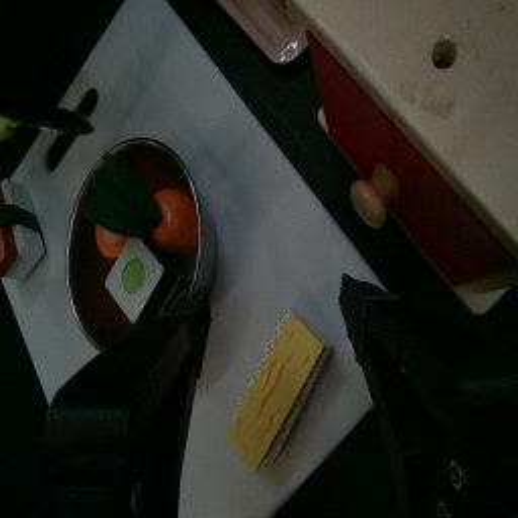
Question: What's the grasp width for the yellow block?
Answer: About 3.3 centimetres.

Question: From this vantage point, how far off is the yellow block?
Answer: About 19.2 centimetres.

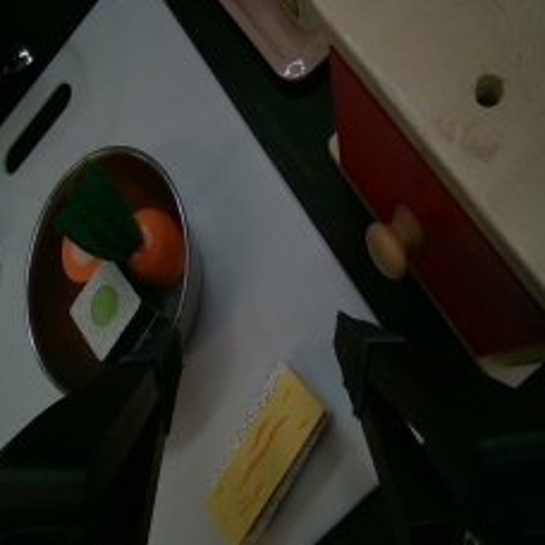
Question: What's the grasp width for the yellow sponge-like block?
Answer: About 3.3 centimetres.

Question: From this vantage point, how far off is the yellow sponge-like block?
Answer: About 19.5 centimetres.

